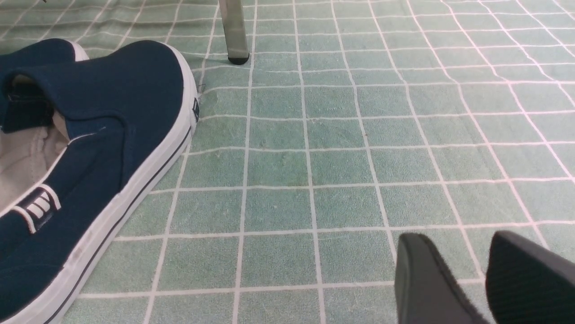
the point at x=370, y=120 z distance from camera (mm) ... 355
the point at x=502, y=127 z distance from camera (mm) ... 350
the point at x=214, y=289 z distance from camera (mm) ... 236
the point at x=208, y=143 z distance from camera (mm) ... 328
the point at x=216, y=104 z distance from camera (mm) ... 367
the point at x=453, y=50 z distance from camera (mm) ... 447
